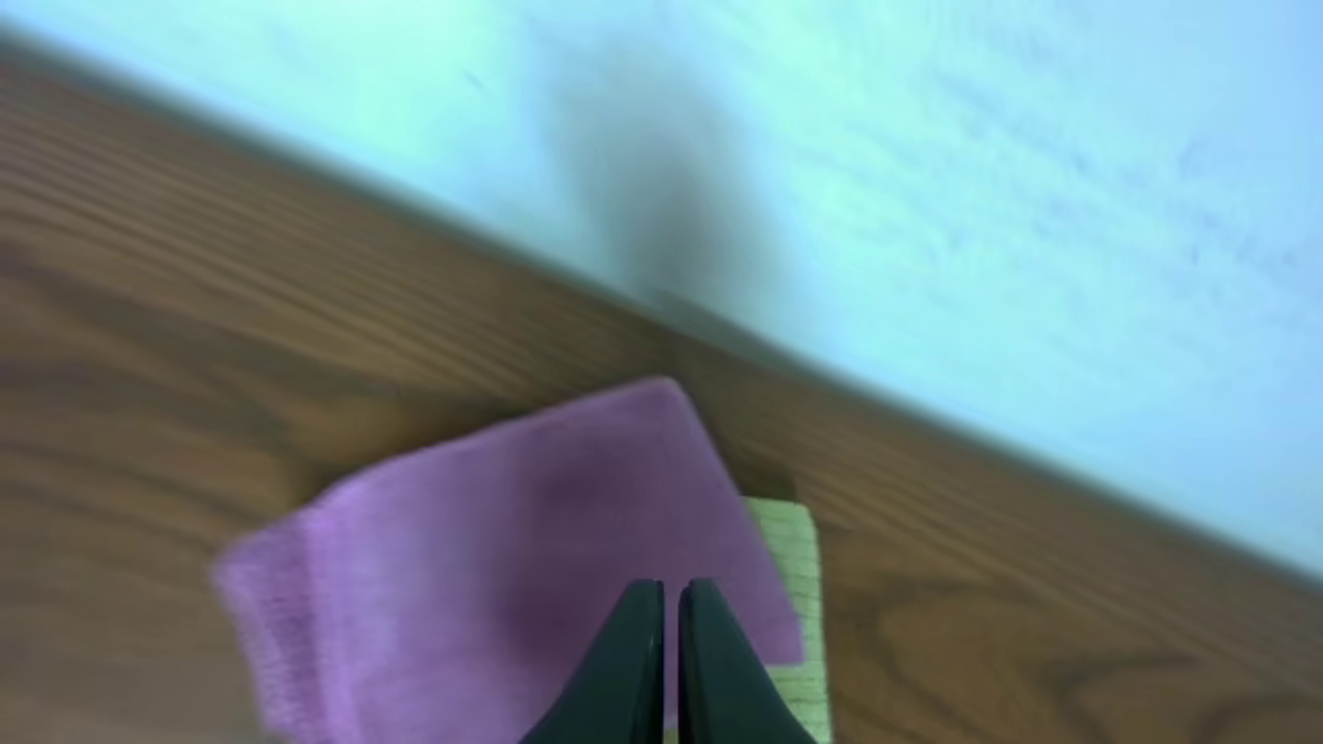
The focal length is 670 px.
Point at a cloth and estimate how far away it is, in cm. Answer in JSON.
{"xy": [420, 598], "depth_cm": 19.6}
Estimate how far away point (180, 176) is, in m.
0.28
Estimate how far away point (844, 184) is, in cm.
26.8
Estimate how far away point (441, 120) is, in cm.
28.3
